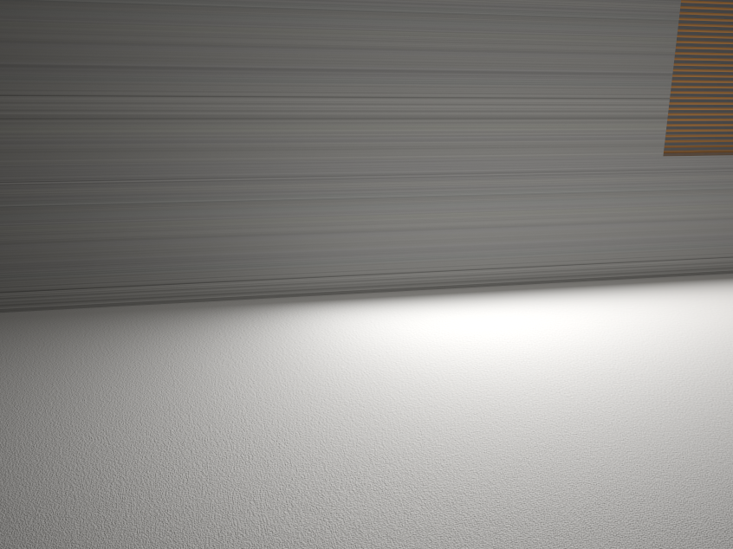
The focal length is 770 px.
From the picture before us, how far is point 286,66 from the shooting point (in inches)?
134

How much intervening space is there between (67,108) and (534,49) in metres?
2.18

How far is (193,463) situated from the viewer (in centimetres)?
225

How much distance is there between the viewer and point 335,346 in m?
3.14

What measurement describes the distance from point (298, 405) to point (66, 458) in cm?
75

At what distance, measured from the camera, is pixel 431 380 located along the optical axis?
285 cm

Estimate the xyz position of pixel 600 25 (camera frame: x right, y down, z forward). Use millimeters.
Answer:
(1146, -1222, 3727)

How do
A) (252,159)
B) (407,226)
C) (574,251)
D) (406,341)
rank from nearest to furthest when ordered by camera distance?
(406,341), (252,159), (407,226), (574,251)

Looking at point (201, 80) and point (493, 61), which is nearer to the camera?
point (201, 80)

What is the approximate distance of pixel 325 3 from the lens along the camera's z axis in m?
3.37

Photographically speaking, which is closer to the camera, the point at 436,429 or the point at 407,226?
the point at 436,429

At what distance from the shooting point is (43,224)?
132 inches

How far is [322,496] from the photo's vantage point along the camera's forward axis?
6.94 ft

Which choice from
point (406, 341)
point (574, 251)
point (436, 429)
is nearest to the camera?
point (436, 429)

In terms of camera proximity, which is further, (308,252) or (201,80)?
(308,252)

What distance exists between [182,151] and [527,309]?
1759 mm

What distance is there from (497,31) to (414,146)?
2.21 ft

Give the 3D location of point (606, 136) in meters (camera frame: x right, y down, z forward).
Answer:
(1.23, -0.71, 3.91)

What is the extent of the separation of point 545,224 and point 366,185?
0.98 m

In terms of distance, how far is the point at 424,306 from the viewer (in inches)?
144

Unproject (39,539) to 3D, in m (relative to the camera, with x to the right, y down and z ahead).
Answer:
(-0.80, 0.65, 1.90)

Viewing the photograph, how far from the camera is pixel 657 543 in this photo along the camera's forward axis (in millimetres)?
1971

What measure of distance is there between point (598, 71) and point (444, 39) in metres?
0.83
